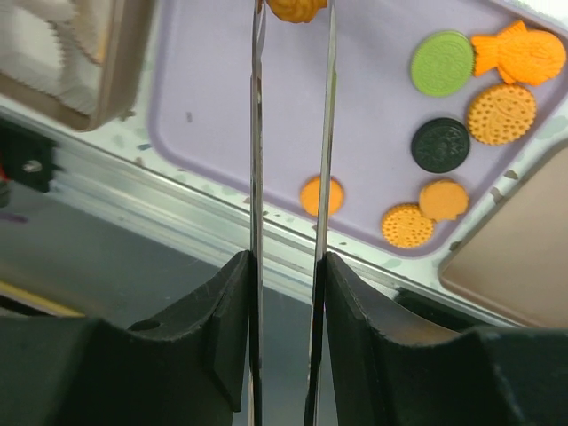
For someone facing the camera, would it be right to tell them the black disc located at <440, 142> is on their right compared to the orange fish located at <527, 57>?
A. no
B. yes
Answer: B.
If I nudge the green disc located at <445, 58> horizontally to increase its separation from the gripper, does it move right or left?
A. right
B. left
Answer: A.
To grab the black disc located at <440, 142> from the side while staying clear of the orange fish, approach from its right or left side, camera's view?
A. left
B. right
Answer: A.
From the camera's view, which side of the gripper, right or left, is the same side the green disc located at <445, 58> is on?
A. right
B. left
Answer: A.
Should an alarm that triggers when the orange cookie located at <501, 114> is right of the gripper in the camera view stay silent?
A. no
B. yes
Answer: A.
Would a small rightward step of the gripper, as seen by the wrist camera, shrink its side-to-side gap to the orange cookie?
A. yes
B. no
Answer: A.
